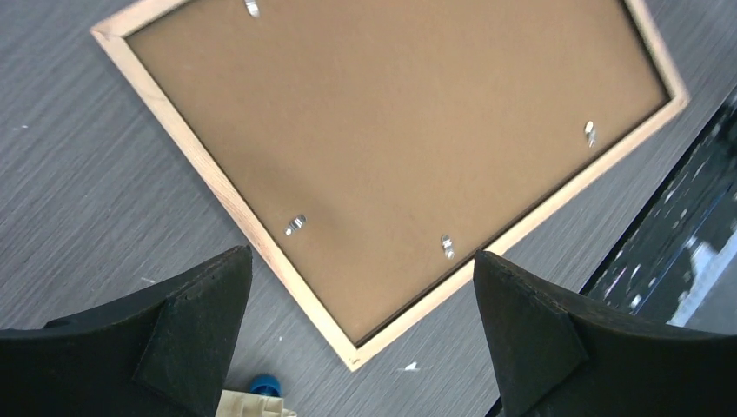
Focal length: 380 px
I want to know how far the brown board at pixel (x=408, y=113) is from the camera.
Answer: Its depth is about 33.3 cm.
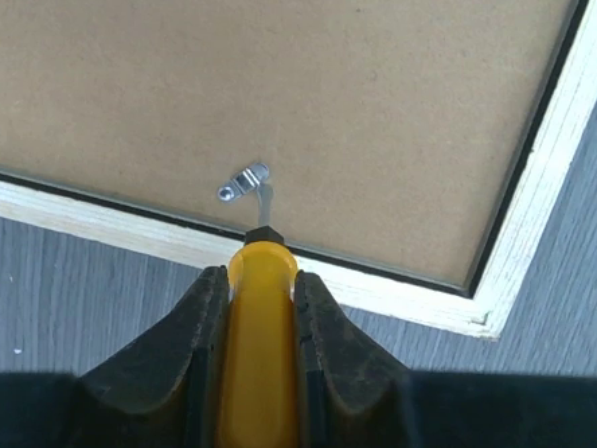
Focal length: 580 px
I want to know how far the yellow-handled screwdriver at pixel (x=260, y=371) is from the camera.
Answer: Its depth is about 8.3 cm.
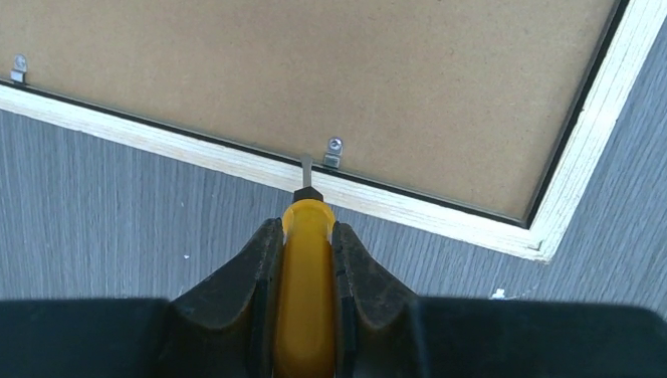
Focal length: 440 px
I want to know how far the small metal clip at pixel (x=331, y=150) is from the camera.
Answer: Its depth is about 22.8 cm.
